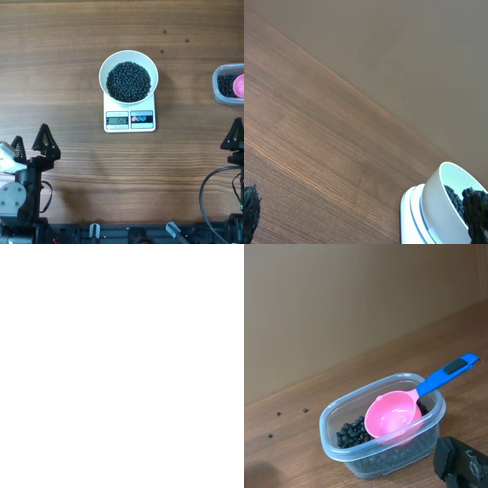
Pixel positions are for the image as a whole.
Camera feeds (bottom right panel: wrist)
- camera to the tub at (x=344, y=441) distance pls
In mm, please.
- It's roughly 311 mm from the lens.
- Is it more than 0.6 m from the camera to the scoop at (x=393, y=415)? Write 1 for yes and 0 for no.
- 0
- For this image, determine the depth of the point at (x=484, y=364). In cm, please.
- 42.6 cm or so.
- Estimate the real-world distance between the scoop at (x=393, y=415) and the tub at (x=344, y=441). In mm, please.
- About 78 mm apart.
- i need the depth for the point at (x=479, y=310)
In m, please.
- About 0.636 m.
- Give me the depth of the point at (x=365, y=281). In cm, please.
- The camera is 57.0 cm from the point at (x=365, y=281).
